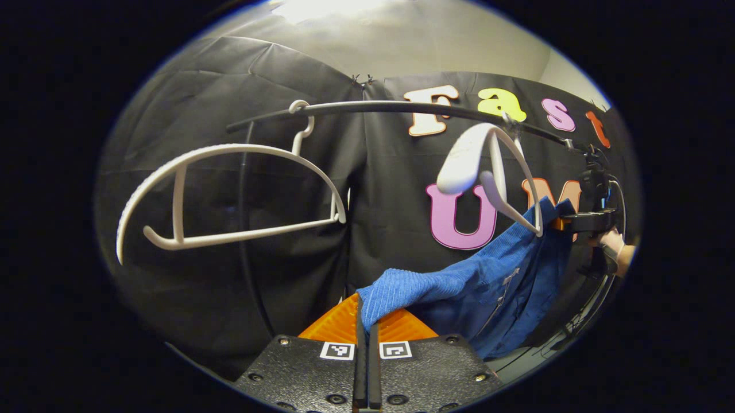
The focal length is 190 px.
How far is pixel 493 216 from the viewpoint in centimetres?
54.5

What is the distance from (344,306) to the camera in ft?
0.35

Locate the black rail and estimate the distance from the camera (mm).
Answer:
[402, 107], 175 mm

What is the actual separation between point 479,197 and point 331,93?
2.532ft

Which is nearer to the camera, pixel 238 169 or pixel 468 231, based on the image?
pixel 238 169

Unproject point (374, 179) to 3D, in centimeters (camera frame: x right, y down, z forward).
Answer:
(0.8, -13.6, 74.8)

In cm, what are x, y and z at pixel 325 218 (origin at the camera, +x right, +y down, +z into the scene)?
(-16.2, 4.1, 61.3)

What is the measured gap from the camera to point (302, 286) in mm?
519

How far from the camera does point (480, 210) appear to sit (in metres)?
0.57

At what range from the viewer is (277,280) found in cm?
44.3

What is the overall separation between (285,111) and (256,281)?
246 mm

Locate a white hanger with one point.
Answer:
(497, 174)

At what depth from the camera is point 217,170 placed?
300 millimetres

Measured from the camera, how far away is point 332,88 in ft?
2.12

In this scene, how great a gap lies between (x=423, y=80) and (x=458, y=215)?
763mm

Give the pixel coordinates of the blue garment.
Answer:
[494, 281]

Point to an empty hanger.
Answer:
(229, 195)

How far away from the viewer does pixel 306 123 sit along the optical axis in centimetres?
53.9

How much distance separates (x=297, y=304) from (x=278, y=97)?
2.525 feet

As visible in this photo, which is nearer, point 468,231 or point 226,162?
point 226,162

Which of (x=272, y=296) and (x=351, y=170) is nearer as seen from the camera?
(x=272, y=296)
